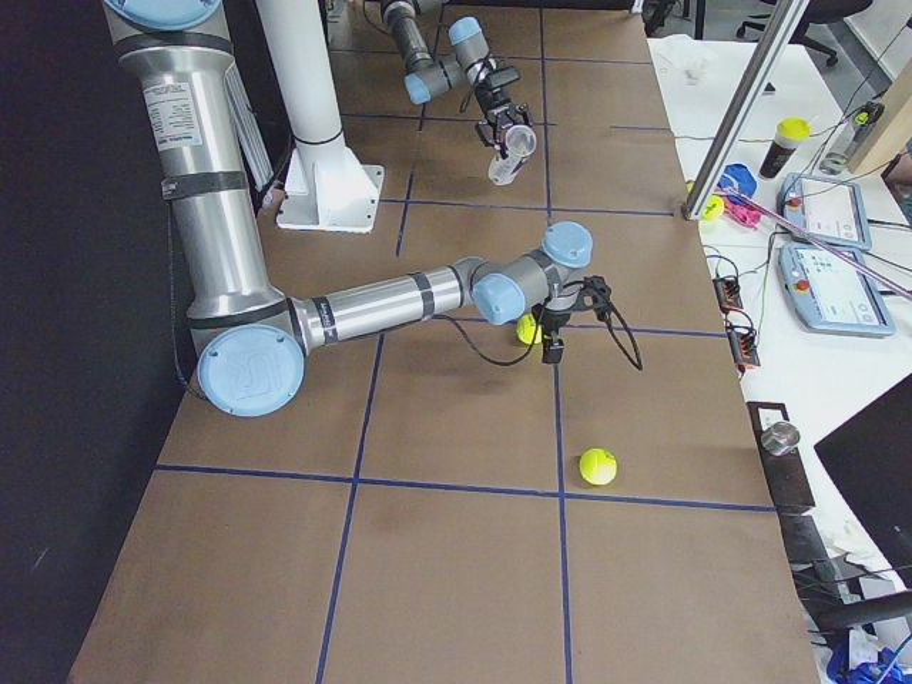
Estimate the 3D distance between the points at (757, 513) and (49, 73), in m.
1.382
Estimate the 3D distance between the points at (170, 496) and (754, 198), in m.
1.739
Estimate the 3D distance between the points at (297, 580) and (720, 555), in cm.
75.2
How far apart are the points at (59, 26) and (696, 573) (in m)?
1.350
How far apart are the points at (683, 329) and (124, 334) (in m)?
1.201
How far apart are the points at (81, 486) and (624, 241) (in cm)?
132.3
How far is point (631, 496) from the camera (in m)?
1.003
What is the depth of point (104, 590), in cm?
90.8
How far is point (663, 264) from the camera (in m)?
1.344
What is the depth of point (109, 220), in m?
0.958
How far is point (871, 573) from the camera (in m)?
0.998
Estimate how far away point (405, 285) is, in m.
0.845
